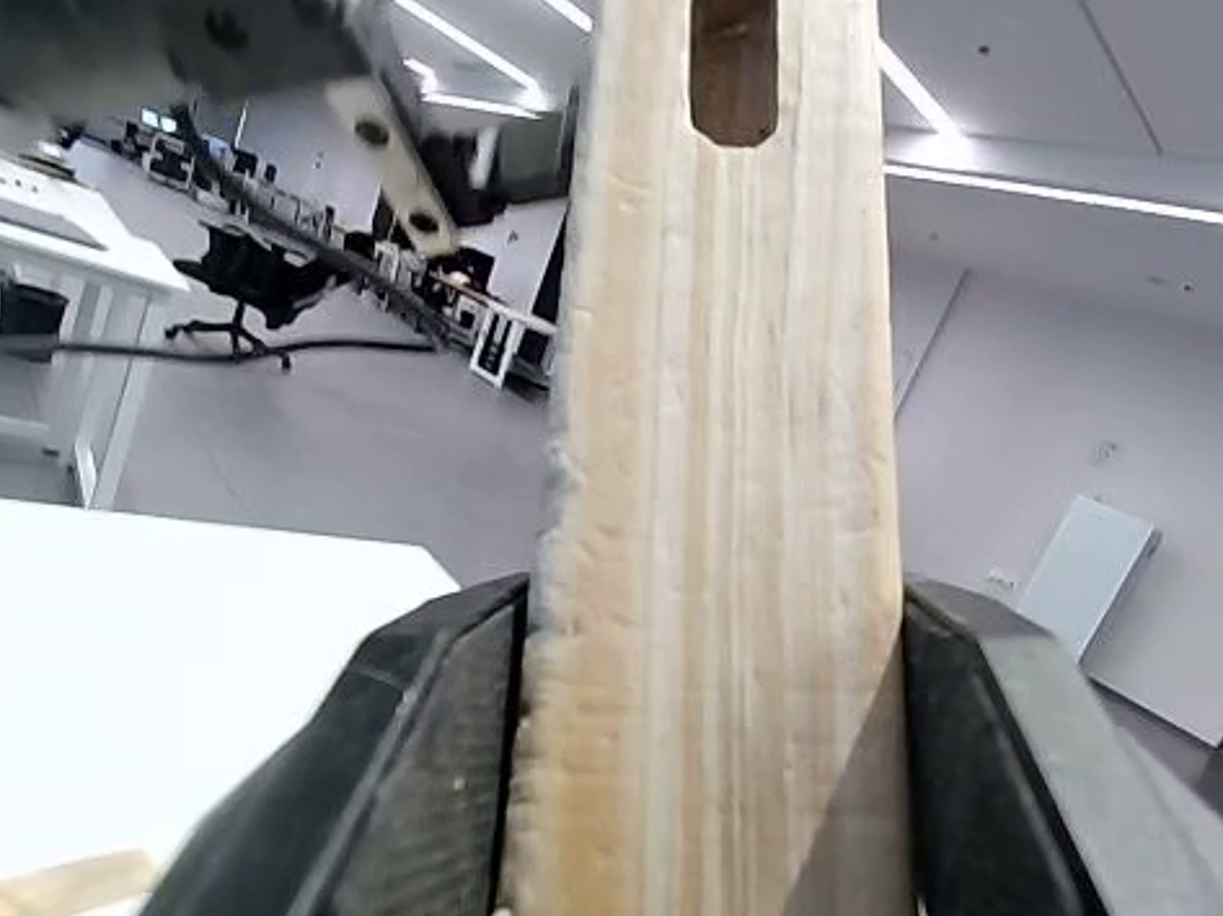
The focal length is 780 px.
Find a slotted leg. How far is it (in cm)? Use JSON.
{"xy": [722, 373], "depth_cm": 9.3}
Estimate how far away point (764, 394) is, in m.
0.093
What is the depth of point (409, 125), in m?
0.175
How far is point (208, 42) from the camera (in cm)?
14.5
